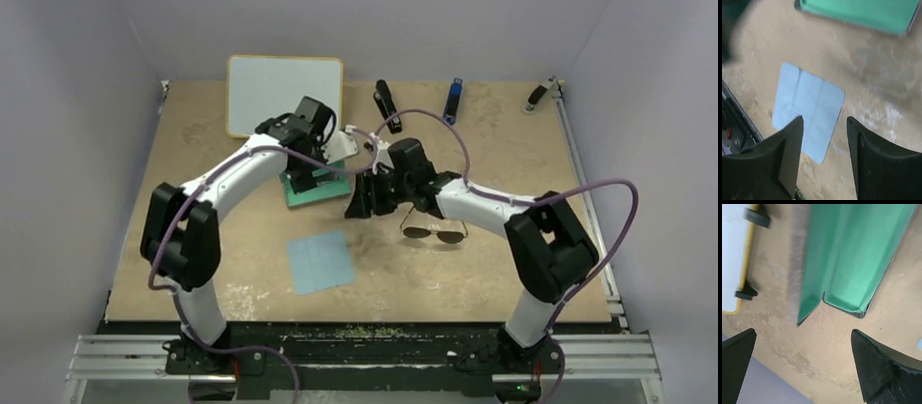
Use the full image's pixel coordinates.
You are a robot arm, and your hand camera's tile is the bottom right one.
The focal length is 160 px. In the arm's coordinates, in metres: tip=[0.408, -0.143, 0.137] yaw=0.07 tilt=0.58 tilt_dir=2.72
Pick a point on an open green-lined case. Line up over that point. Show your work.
Open green-lined case: at (852, 258)
Going straight down, the gripper lands at: (844, 287)
Gap right in the picture ≈ 0.006 m
Gap up in the picture ≈ 0.042 m
Picture right, in the arm's axes = (cos(yaw), sin(yaw)) = (cos(0.07), sin(0.07)) = (0.998, 0.070)
Picture up, in the arm's axes = (-sin(yaw), cos(yaw)) = (-0.070, 0.998)
Move = gap right * picture right + gap up * picture up = 0.006 * (0.998, 0.070) + 0.042 * (-0.070, 0.998) = (0.003, 0.042) m
Target = tip + move = (0.408, -0.143) + (0.003, 0.042) = (0.411, -0.101) m
Distance to move = sqrt(0.003^2 + 0.042^2) = 0.042 m
Lined up before the move (within 0.02 m)? 0.042 >= 0.02, so no
